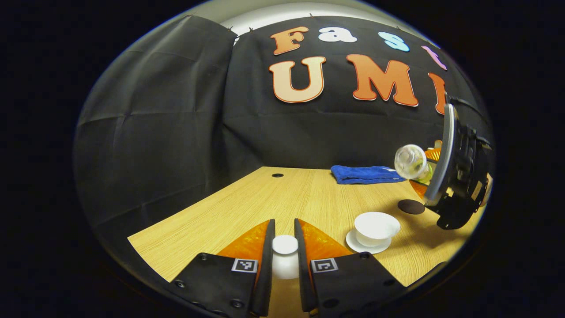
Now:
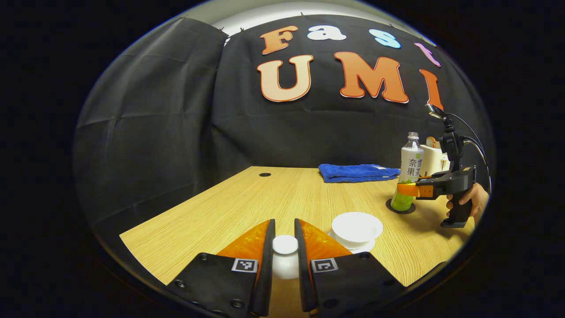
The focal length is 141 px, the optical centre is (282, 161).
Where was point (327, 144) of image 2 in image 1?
[340, 146]
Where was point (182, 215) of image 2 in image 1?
[197, 216]
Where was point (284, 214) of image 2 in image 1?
[302, 215]
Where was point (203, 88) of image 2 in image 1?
[215, 87]
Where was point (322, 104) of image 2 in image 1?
[334, 106]
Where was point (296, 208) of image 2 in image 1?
[313, 209]
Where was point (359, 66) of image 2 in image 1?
[370, 69]
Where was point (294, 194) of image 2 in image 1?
[309, 195]
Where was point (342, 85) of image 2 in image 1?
[354, 87]
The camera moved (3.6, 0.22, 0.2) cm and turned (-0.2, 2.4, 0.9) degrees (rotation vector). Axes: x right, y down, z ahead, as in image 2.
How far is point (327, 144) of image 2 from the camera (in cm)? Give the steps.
Match in image 1: (340, 146)
Lens distortion: small
Without the rotation = (340, 146) rotated by (0.2, -2.4, -0.9) degrees = (333, 145)
Disparity in x = 333 - 327 = 6 px, too small to triangulate
Depth ≈ 69.2 cm
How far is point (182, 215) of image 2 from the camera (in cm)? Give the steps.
Match in image 1: (197, 216)
Lens distortion: too large to triangulate
Depth ≈ 28.7 cm
